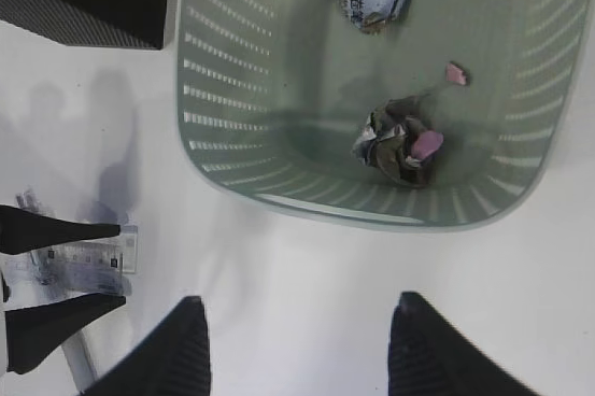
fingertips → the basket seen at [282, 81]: 20 cm
